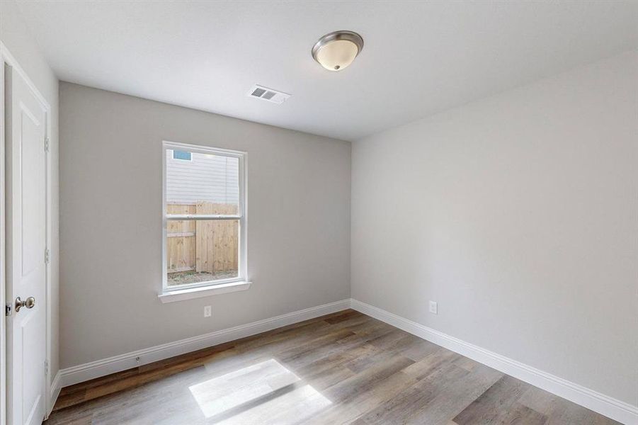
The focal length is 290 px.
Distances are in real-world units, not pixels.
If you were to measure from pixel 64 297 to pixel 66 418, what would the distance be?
90 cm

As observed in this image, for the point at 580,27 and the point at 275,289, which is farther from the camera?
the point at 275,289

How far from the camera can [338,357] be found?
2.86m

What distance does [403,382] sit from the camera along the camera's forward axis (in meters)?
2.45

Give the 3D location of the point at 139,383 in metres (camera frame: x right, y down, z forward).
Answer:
(-1.51, 1.44, 2.41)

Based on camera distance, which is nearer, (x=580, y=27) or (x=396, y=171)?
(x=580, y=27)

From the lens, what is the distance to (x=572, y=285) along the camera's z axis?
221cm

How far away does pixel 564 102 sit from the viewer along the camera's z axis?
7.41ft

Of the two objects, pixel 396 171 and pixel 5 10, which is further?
pixel 396 171

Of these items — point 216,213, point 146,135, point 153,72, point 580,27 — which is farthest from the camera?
point 216,213

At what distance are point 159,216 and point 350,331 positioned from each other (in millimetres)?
2499

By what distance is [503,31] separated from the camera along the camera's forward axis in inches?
69.3

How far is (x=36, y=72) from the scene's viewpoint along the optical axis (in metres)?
1.82

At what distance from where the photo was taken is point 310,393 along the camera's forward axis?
90.5 inches

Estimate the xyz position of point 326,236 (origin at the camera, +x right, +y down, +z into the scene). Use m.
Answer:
(0.11, 0.35, 4.07)

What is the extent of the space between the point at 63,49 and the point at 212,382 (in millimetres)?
2725

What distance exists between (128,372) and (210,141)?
2338 millimetres

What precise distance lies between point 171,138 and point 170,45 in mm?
1151

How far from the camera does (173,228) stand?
2949mm

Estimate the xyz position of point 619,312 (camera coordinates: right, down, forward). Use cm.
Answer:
(211, 70, 200)

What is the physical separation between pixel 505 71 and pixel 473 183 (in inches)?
40.1

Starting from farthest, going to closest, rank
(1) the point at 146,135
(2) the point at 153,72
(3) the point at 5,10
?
(1) the point at 146,135 > (2) the point at 153,72 > (3) the point at 5,10

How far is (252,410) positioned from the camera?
2090 millimetres
